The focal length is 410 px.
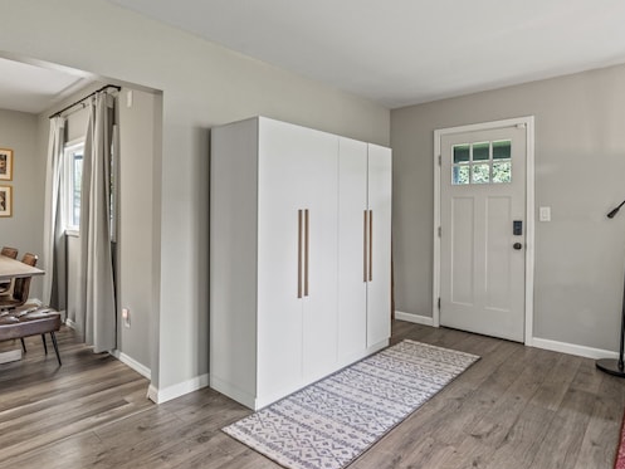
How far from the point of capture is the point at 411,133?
4.75 metres

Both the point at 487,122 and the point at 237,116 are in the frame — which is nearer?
the point at 237,116

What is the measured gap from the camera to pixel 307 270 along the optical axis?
299cm

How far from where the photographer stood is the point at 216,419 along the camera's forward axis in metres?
2.53

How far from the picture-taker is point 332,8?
8.29 feet

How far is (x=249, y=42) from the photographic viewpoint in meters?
3.00

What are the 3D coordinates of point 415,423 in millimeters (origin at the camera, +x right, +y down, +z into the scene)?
(631, 1157, 2532)

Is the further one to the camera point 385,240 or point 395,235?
point 395,235

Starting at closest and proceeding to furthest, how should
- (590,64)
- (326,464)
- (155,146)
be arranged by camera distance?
(326,464) → (155,146) → (590,64)

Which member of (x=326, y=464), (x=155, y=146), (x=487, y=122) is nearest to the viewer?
(x=326, y=464)

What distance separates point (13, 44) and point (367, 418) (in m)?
2.88

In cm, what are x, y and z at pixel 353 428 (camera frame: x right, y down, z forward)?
(25, 116, 246)

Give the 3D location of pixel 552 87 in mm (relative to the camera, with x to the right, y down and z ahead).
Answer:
(2211, -1357, 3788)

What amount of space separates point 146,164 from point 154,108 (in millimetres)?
531

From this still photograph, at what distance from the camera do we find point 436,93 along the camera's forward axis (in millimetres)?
4303

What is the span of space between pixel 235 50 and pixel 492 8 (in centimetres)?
182

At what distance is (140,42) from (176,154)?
2.40ft

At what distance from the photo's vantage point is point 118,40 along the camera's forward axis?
96.7 inches

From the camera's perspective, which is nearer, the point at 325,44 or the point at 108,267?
the point at 325,44

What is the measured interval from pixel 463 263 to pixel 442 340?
0.84 meters

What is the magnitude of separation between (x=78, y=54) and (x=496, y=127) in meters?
3.66

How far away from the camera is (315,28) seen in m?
2.80

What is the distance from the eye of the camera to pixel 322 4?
8.12 ft
